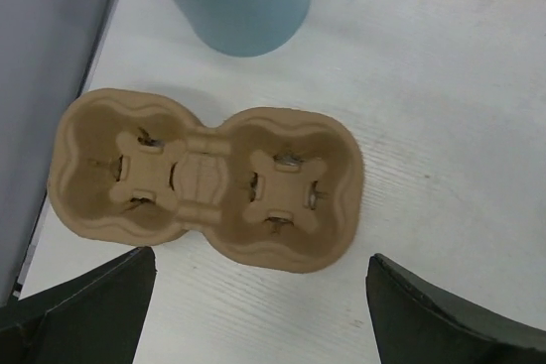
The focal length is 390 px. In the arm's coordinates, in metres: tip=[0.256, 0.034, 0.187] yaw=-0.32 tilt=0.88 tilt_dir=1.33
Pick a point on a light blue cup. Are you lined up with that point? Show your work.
Light blue cup: at (244, 14)
Spot straight below the gripper: (283, 239)
Error right in the picture ≈ -0.026 m
Error up in the picture ≈ 0.149 m
Picture right, in the arm's axes = (cos(yaw), sin(yaw)) = (cos(-0.32), sin(-0.32)) = (0.949, -0.315)
Picture up, in the arm's axes = (-sin(yaw), cos(yaw)) = (0.315, 0.949)
Move = error right · picture right + error up · picture up = -0.026 · (0.949, -0.315) + 0.149 · (0.315, 0.949) = (0.022, 0.150) m
New position = tip + move = (0.256, 0.034) + (0.022, 0.150) = (0.278, 0.184) m
Distance to move = √(0.022² + 0.150²) = 0.152 m
Lined up (within 0.02 m)? 0.152 ≥ 0.02, so no
